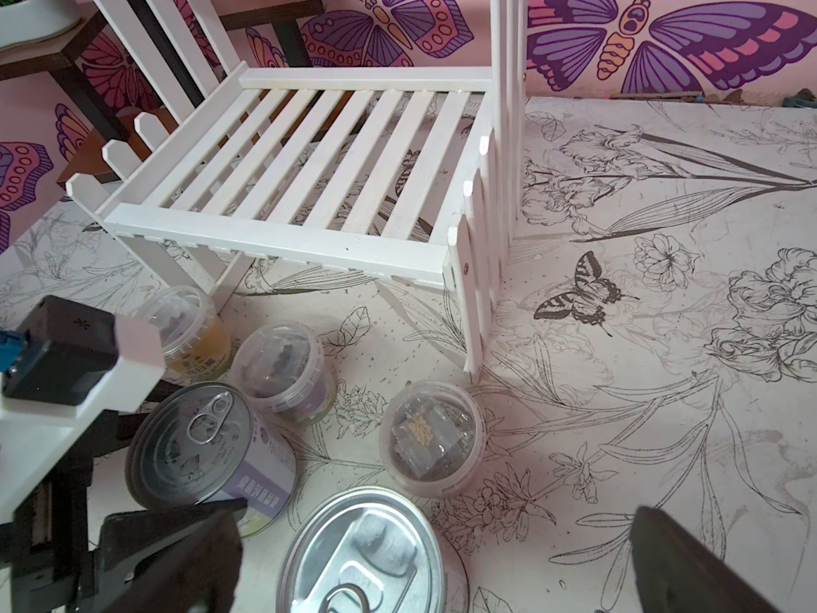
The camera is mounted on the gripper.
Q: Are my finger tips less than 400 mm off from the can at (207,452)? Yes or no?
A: yes
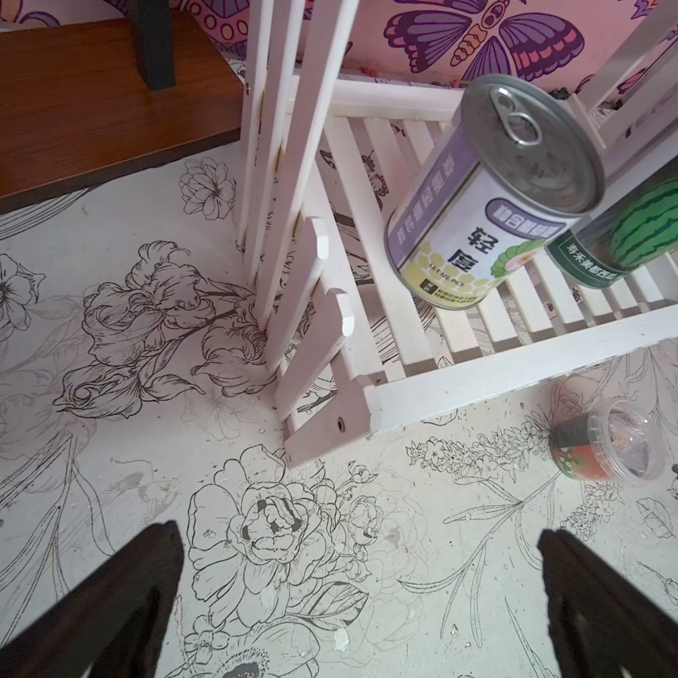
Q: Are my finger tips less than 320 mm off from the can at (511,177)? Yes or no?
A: yes
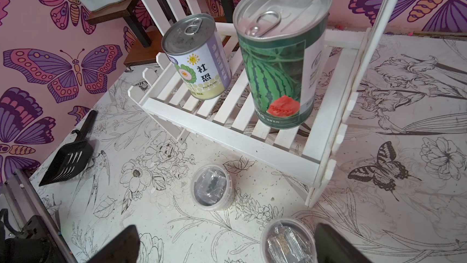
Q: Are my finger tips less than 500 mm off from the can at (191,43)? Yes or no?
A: yes
